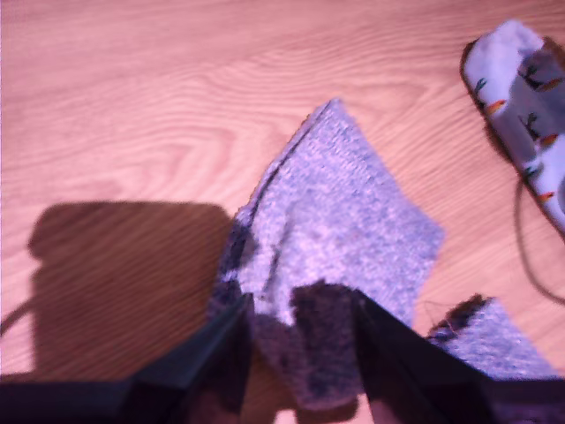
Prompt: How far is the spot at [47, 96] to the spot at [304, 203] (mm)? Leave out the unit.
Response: 135

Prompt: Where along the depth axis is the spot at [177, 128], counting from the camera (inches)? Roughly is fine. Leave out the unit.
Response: 8

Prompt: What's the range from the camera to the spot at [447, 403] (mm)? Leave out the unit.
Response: 66

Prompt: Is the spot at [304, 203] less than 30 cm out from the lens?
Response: Yes

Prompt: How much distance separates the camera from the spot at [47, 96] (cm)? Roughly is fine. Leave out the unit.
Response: 19

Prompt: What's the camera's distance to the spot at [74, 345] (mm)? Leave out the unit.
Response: 159

